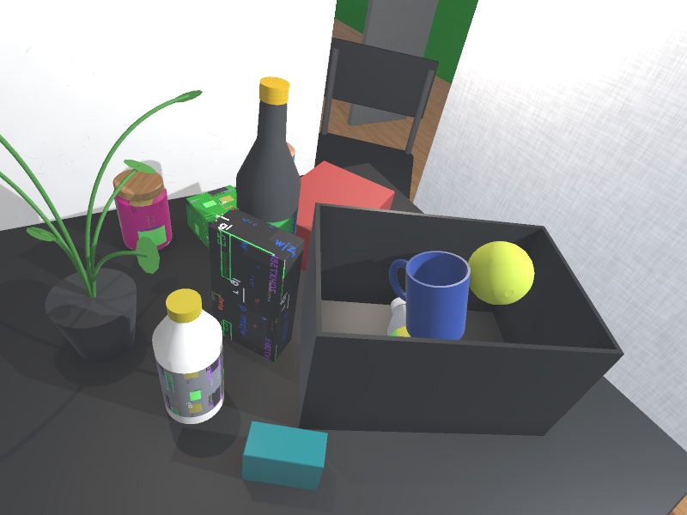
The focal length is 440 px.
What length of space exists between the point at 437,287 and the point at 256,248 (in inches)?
7.79

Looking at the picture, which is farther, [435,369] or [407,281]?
[407,281]

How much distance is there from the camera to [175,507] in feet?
1.369

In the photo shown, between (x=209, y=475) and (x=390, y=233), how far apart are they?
0.339 meters

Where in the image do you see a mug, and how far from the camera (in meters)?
[434,302], 0.489 meters

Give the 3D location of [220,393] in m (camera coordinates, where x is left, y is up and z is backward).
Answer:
(0.134, -0.148, -0.479)

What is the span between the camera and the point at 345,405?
0.464m

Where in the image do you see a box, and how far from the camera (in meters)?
[254, 281], 0.475 meters

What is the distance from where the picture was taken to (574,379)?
0.452 metres

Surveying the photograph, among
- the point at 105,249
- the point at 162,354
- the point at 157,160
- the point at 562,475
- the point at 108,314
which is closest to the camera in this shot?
the point at 162,354

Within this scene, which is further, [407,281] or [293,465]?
[407,281]

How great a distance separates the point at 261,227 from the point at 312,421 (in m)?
0.219

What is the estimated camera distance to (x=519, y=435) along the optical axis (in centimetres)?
53.2

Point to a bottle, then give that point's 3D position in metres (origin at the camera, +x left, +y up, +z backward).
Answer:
(190, 359), at (0.141, -0.094, -0.404)

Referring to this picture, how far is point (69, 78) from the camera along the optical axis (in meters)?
0.769

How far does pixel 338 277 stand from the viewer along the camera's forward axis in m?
0.610

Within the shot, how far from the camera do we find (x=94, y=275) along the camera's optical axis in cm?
45.8

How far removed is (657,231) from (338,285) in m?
0.515

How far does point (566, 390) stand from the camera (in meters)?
0.465

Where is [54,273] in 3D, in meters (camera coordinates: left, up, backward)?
(0.396, -0.022, -0.601)
